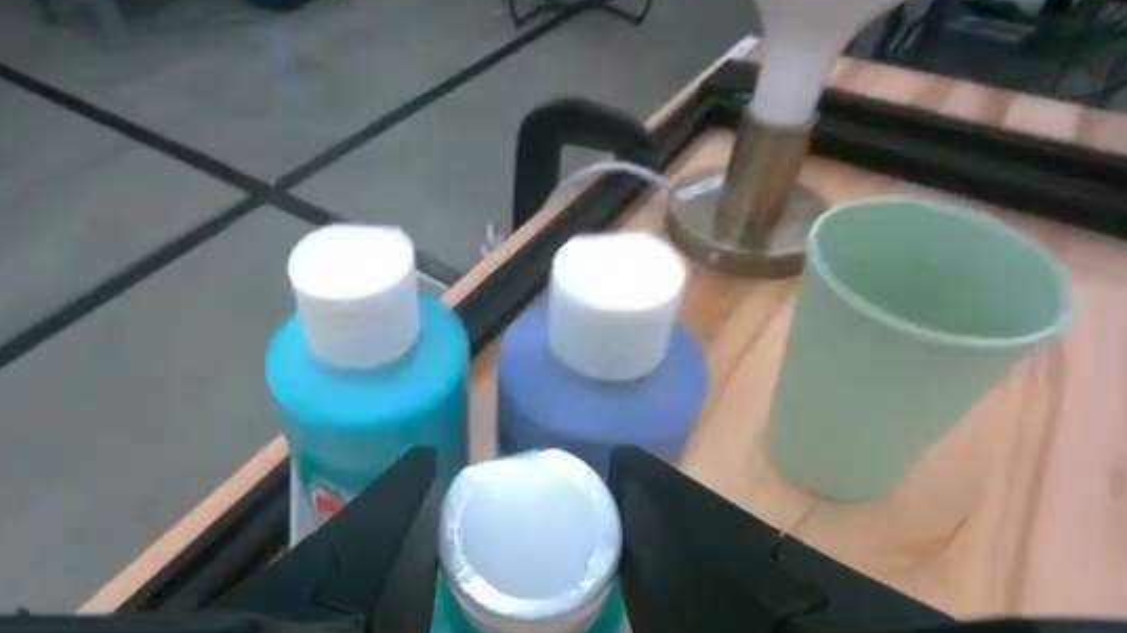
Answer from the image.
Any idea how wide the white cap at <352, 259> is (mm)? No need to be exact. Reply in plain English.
Edge to edge, the white cap at <352, 259> spans 25 millimetres.
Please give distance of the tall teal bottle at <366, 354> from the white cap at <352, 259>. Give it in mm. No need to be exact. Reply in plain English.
The Euclidean distance from the tall teal bottle at <366, 354> to the white cap at <352, 259> measures 21 millimetres.
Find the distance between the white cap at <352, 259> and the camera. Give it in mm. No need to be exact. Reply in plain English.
From where the picture was taken, the white cap at <352, 259> is about 145 millimetres away.
